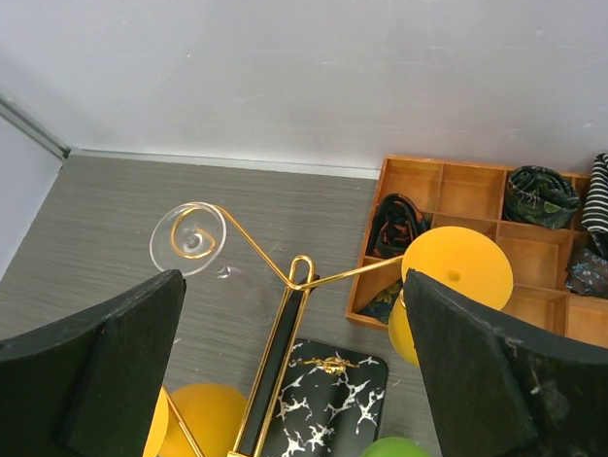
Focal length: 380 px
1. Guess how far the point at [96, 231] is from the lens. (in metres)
0.730 m
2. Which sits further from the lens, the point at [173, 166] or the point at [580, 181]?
the point at [173, 166]
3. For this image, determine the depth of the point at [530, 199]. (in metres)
0.487 m
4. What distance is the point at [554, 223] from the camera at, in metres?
0.482 m
